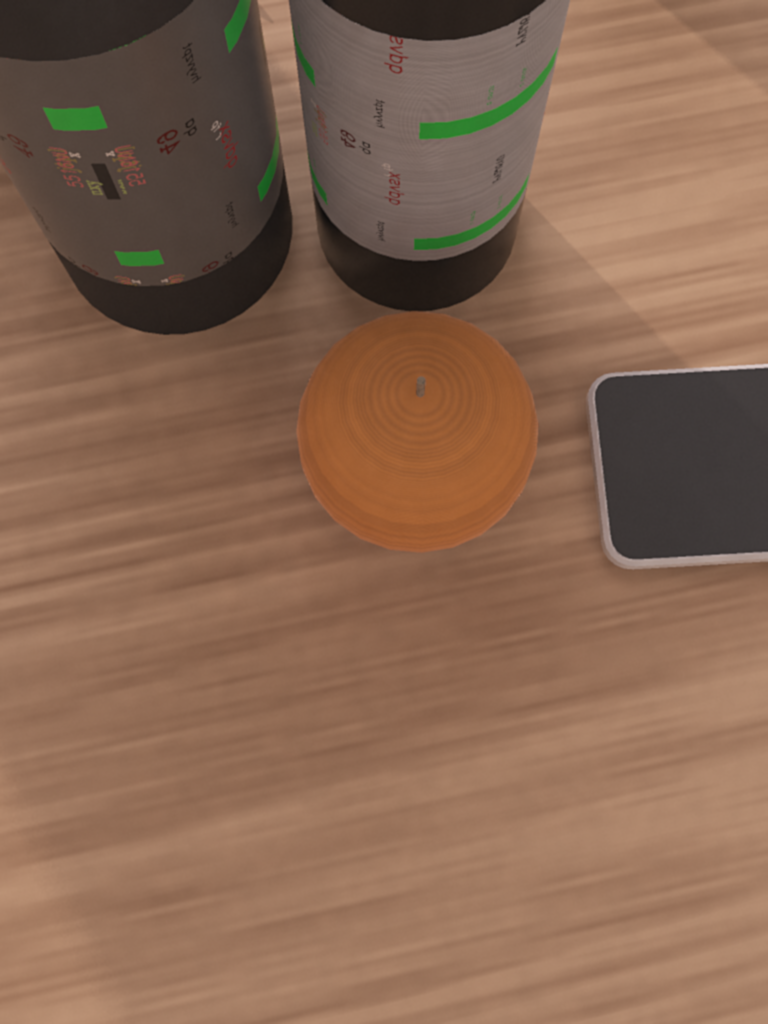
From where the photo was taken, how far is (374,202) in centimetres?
33.8

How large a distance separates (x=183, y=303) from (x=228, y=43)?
11.3 cm

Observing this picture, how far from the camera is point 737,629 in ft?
1.23

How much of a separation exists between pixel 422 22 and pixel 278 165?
0.12 m

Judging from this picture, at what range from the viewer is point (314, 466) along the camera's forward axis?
0.34 meters

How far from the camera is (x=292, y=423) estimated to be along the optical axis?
0.40m

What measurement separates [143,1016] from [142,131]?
0.27 m

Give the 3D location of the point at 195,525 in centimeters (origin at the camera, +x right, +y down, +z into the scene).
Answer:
(-6.6, 0.5, 38.6)

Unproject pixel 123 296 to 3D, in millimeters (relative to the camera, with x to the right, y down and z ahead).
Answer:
(-89, -74, 377)

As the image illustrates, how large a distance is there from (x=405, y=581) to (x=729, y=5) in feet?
0.88

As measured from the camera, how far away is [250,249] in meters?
0.37

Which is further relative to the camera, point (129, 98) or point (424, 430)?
point (424, 430)

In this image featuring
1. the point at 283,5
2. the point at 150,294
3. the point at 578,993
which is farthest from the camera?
the point at 283,5

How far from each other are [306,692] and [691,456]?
0.514ft

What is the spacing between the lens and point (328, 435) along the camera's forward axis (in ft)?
1.08

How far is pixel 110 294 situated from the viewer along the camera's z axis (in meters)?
0.38

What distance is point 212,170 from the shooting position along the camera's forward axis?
0.32 meters

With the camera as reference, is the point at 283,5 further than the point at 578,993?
Yes

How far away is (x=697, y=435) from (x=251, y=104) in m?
0.19

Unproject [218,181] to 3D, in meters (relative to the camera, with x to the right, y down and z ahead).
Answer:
(-0.049, -0.098, 0.325)

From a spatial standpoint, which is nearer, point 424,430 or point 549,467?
point 424,430

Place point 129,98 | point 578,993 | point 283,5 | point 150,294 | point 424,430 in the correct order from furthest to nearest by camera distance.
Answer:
point 283,5
point 150,294
point 578,993
point 424,430
point 129,98

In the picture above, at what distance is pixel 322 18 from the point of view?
27.1cm
